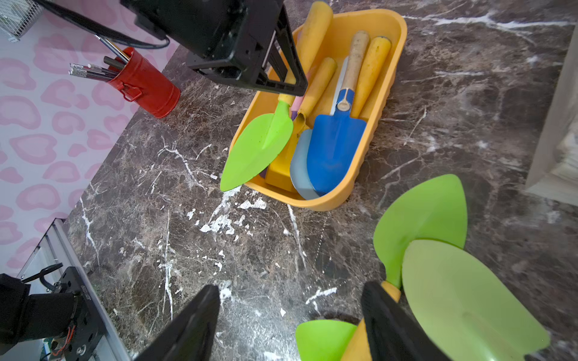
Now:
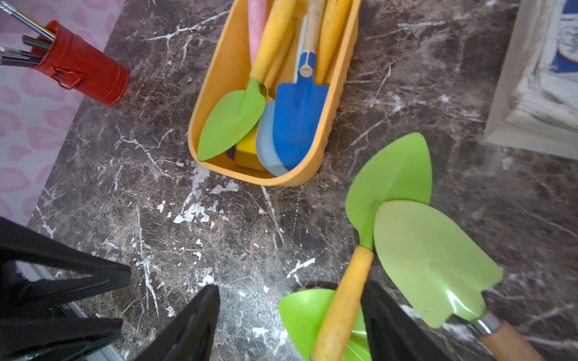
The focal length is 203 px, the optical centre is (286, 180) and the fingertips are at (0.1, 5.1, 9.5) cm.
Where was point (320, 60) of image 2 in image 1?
[358, 97]
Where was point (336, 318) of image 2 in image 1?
[357, 356]
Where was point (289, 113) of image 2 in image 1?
[325, 142]
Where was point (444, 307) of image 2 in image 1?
out of view
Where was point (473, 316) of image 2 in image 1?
out of view
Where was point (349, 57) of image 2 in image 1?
[386, 97]
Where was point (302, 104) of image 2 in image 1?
[338, 135]
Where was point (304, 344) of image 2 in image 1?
out of view
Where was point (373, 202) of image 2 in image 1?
[402, 239]
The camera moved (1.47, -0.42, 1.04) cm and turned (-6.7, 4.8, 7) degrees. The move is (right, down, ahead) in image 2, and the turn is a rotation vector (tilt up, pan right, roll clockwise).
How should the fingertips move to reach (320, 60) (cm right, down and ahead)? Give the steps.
In image 1: (358, 97)
Lens distortion: small
Corrected for the turn = (358, 97) rotated by (6.7, -4.8, -7) degrees = (331, 63)
Shift in x = 331 − 320 = 11 px
Pixels from centre = 331 − 286 = 45 px
Depth = (focal length × move right − pixels from centre × move ahead) / shift = (203 × 1.47 − 45 × 1.04) / 11 = (298.41 − 46.8) / 11 = 251.61 / 11 = 22.9 cm
Right of the camera ≈ 3.8 cm
Down from the camera ≈ -12.7 cm
Offset = (right, down, depth) − fingertips = (3.8, -12.7, 22.9) − (0.1, 5.1, 9.5) = (3.7, -17.8, 13.4) cm
Is that point where the fingertips would close? no
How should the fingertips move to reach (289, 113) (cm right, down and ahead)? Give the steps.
In image 1: (325, 142)
Lens distortion: small
Corrected for the turn = (325, 142) rotated by (6.7, -4.8, -7) degrees = (302, 114)
Shift in x = 302 − 289 = 13 px
Pixels from centre = 302 − 286 = 16 px
Depth = (focal length × move right − pixels from centre × move ahead) / shift = (203 × 1.47 − 16 × 1.04) / 13 = (298.41 − 16.64) / 13 = 281.77 / 13 = 21.7 cm
Right of the camera ≈ 0.3 cm
Down from the camera ≈ -6.7 cm
Offset = (right, down, depth) − fingertips = (0.3, -6.7, 21.7) − (0.1, 5.1, 9.5) = (0.2, -11.8, 12.2) cm
Is that point where the fingertips would close? no
